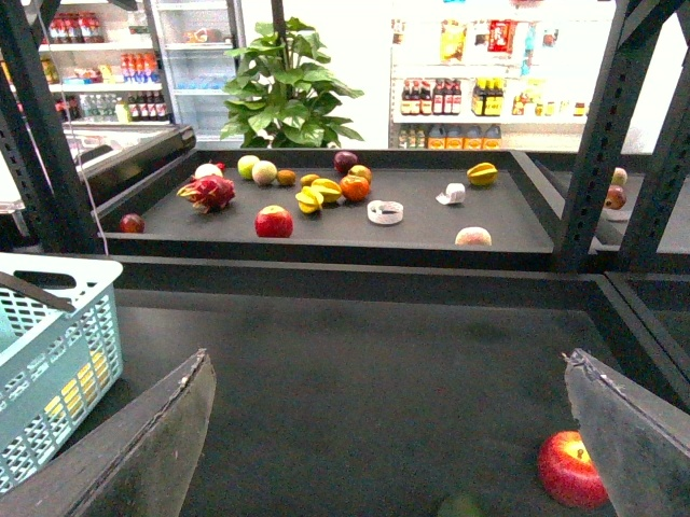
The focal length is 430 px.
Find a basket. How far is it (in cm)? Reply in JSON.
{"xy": [60, 358], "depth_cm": 53.6}
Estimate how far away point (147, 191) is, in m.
1.231
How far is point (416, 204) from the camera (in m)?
1.228
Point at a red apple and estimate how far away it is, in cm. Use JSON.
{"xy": [274, 220], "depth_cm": 104.4}
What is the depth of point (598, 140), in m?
0.680
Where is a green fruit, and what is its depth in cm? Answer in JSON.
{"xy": [245, 164], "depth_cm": 145.8}
